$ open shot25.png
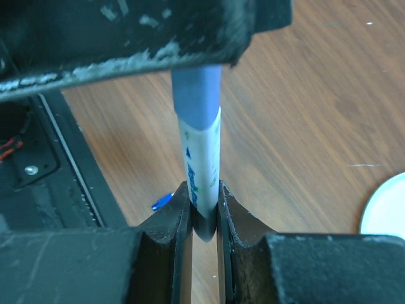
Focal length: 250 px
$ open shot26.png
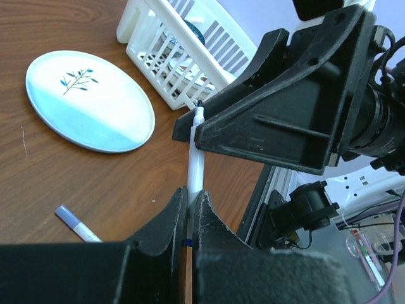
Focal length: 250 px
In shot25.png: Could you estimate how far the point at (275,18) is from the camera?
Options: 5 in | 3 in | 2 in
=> 2 in
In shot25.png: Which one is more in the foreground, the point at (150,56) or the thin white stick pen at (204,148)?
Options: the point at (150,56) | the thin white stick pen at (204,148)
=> the point at (150,56)
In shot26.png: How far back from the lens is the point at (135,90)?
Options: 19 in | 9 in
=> 19 in
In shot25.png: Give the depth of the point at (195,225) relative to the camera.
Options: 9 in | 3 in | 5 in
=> 5 in
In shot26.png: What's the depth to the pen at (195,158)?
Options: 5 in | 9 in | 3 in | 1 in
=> 5 in
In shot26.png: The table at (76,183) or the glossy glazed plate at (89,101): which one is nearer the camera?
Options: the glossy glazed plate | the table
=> the table
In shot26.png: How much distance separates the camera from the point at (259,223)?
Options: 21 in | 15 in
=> 21 in
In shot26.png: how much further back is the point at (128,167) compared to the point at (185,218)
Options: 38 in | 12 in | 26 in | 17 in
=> 12 in
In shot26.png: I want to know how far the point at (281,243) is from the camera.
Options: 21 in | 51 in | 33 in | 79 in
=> 21 in
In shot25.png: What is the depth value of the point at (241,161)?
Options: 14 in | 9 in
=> 14 in
